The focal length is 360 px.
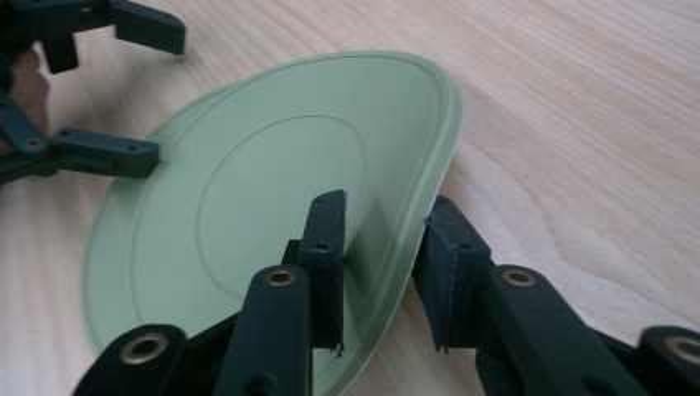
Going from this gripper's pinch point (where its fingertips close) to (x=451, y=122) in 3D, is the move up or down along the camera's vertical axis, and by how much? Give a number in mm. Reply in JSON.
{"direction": "up", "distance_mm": 28}

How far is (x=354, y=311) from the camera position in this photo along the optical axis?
0.303ft

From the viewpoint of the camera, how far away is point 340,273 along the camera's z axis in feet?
0.259

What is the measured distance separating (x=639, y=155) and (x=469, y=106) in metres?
0.066

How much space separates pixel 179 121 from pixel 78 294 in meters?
0.104

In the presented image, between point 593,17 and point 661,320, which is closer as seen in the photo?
point 661,320

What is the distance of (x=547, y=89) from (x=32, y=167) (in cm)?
22.2

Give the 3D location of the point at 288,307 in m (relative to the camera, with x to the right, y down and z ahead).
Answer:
(-0.010, 0.019, 0.061)

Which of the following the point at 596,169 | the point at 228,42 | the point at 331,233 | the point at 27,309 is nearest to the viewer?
the point at 331,233

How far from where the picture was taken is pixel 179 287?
0.148 meters

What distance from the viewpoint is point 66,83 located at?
0.277 meters

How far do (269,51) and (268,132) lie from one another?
73 millimetres

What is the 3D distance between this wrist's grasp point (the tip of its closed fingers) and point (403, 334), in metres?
0.048

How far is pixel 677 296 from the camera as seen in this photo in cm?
11.1

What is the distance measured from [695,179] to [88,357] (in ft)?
0.840

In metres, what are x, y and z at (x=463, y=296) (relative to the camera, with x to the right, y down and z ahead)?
(0.024, 0.021, 0.075)

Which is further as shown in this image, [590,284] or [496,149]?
[496,149]

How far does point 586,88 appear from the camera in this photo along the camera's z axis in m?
0.147

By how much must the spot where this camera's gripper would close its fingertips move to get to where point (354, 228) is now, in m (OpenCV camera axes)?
(-0.007, 0.003, 0.002)

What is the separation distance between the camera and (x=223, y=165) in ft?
0.571

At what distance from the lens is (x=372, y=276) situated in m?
0.093

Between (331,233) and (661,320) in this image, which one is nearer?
(331,233)

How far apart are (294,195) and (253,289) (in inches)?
3.31

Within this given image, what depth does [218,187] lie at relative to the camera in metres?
0.169

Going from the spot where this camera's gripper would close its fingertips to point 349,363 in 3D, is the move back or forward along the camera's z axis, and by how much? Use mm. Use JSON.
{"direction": "back", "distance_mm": 24}

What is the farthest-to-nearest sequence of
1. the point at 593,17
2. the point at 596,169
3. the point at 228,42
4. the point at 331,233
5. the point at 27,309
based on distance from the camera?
1. the point at 228,42
2. the point at 27,309
3. the point at 593,17
4. the point at 596,169
5. the point at 331,233

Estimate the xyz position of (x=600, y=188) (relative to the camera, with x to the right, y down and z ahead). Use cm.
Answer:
(9.1, -0.3, 13.0)
